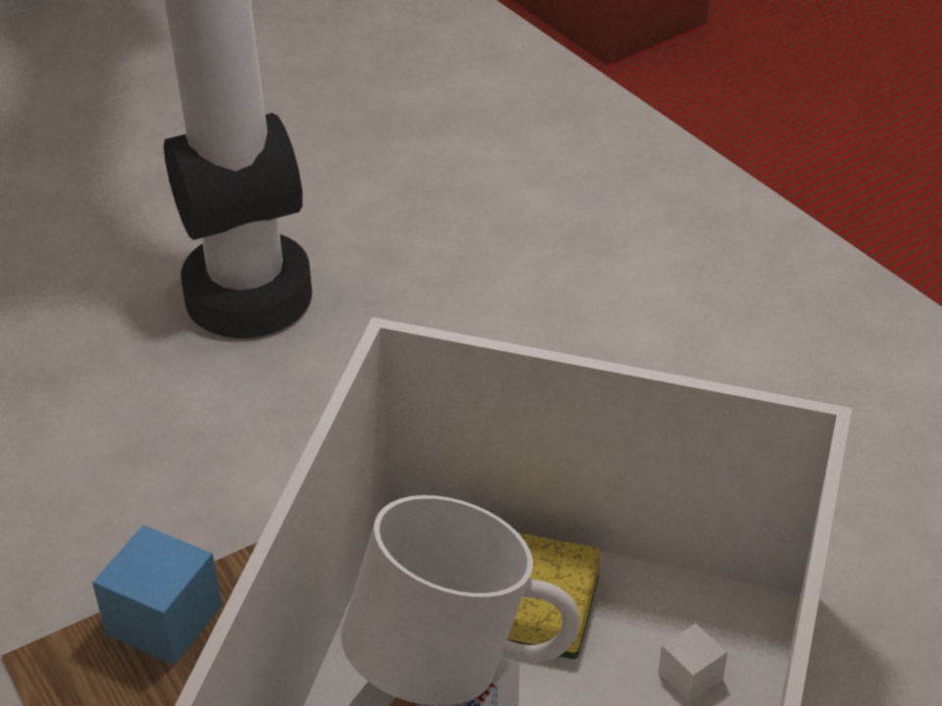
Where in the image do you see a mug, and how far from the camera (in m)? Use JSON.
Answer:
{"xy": [437, 624], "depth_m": 0.869}

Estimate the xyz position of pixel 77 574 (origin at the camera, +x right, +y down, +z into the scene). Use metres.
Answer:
(-0.266, 0.149, 1.101)

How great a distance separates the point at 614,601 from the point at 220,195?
408mm

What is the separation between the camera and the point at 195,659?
3.429 ft

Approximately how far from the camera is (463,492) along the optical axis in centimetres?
110.5

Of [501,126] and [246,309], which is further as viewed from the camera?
[501,126]

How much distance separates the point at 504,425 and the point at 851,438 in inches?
11.43

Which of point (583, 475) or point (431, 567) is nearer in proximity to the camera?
point (431, 567)

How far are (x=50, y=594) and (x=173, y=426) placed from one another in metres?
0.169

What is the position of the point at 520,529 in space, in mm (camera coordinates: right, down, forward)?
(34, 120, 1113)

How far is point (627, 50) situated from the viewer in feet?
9.277

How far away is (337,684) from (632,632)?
19.2 cm

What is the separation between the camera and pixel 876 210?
2519mm

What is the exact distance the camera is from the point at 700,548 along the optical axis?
1074mm

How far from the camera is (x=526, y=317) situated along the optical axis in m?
1.289

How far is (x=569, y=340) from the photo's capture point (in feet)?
4.160

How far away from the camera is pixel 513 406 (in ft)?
3.398

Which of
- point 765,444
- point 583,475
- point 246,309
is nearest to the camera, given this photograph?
point 765,444
